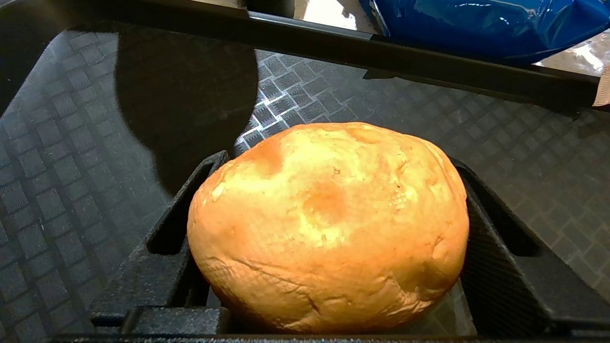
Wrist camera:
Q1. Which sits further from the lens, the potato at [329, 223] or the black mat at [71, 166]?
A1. The black mat

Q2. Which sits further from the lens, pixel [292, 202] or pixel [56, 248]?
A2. Pixel [56, 248]

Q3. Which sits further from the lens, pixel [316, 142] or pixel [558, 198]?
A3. Pixel [558, 198]

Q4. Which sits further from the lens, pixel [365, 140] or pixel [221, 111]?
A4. Pixel [221, 111]

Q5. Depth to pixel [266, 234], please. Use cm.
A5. 6.4 cm

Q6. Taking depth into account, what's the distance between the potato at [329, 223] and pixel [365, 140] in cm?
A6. 2.3 cm

